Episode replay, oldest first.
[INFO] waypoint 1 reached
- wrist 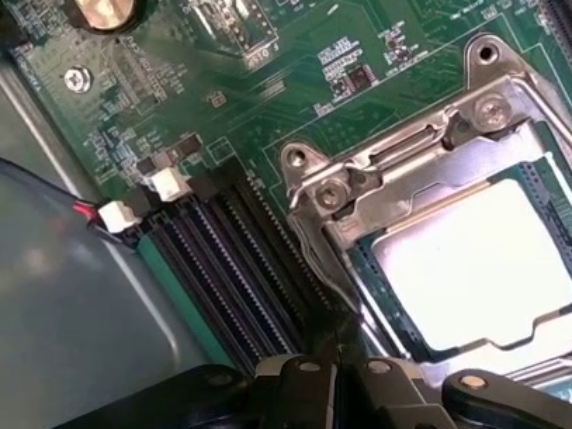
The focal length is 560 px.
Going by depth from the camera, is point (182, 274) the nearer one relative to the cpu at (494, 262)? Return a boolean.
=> false
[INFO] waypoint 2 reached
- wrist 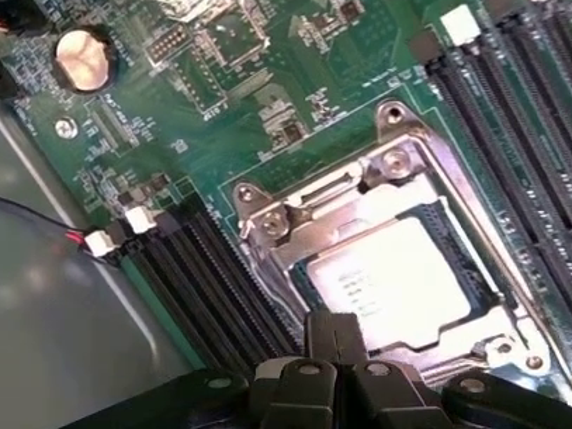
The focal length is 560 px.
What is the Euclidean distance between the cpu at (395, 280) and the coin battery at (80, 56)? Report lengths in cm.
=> 12.6 cm
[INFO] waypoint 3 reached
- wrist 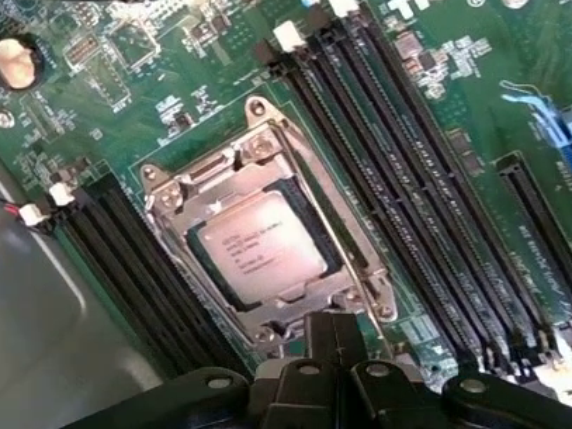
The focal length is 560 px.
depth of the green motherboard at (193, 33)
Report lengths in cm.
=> 19.8 cm
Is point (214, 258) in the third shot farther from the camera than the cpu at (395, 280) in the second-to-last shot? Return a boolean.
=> true
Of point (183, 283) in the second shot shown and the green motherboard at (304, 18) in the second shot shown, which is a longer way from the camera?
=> point (183, 283) in the second shot shown
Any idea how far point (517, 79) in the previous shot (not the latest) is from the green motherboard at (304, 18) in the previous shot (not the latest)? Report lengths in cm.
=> 6.3 cm
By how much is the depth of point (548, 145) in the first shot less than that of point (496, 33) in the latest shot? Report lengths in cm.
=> 3.8 cm
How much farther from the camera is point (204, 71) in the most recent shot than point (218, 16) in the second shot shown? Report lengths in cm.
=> 3.6 cm
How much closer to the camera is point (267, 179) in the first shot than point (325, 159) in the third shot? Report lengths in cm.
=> 4.3 cm
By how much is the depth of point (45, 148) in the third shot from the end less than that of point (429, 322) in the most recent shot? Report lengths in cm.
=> 5.3 cm
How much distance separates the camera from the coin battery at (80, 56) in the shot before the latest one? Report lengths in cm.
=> 18.0 cm
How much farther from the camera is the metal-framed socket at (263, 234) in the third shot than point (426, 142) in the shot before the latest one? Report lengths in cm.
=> 5.5 cm
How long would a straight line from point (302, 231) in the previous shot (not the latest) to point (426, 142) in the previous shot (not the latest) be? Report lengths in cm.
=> 4.9 cm
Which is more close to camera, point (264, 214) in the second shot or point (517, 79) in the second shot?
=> point (517, 79) in the second shot
